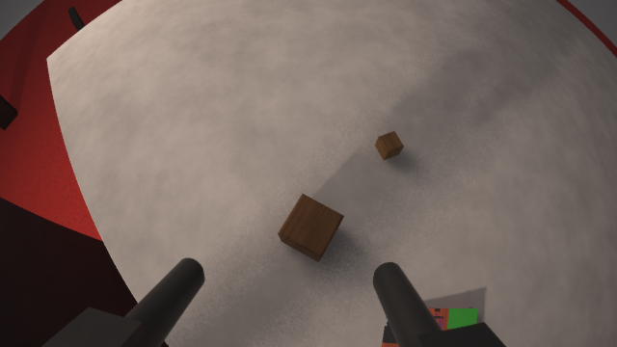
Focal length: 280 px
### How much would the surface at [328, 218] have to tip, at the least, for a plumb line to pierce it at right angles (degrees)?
0°

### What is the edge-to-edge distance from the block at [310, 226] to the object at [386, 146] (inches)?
3.0 inches

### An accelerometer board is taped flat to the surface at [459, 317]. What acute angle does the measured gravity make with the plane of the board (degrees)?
82°

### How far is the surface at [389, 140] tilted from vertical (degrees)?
90°

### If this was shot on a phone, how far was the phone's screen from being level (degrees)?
24°

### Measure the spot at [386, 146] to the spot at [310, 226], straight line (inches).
4.1 inches

